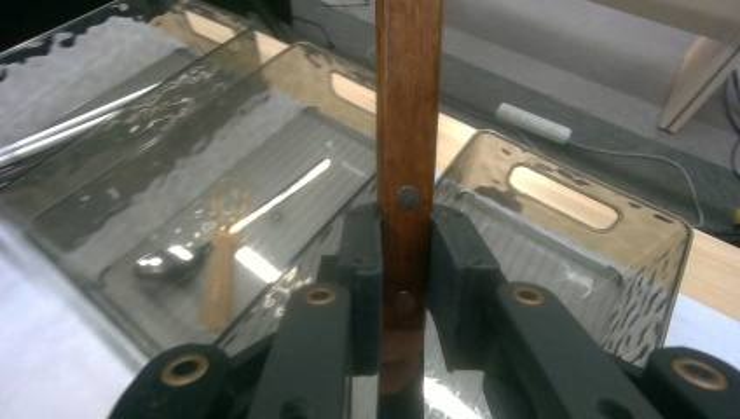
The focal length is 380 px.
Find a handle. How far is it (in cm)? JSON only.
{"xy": [217, 294], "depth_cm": 28.8}
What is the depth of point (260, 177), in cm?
35.5
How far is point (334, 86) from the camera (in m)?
0.372
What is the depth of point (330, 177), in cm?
35.7
